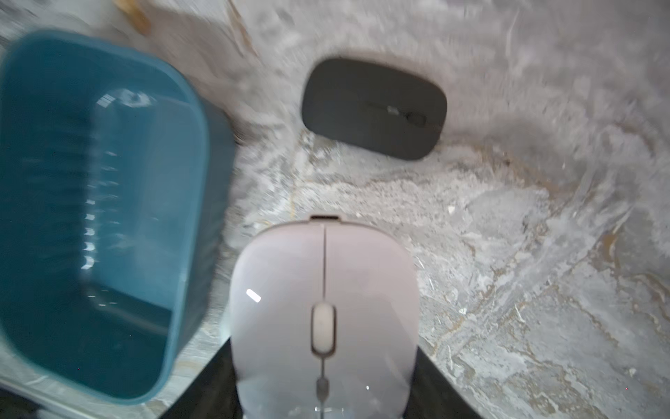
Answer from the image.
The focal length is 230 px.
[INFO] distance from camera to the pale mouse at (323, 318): 0.065 m
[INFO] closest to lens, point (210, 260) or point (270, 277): point (270, 277)
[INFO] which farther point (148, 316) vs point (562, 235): point (148, 316)
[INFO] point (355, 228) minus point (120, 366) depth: -0.128 m
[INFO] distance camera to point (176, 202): 0.214 m
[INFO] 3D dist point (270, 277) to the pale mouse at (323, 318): 0.018 m
